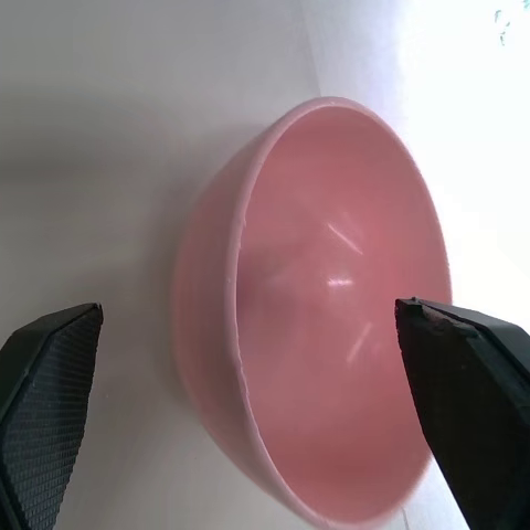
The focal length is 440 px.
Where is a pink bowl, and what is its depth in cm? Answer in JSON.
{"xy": [314, 231], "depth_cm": 20.2}
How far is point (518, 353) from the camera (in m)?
0.066
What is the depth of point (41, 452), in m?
0.068
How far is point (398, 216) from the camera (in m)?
0.198
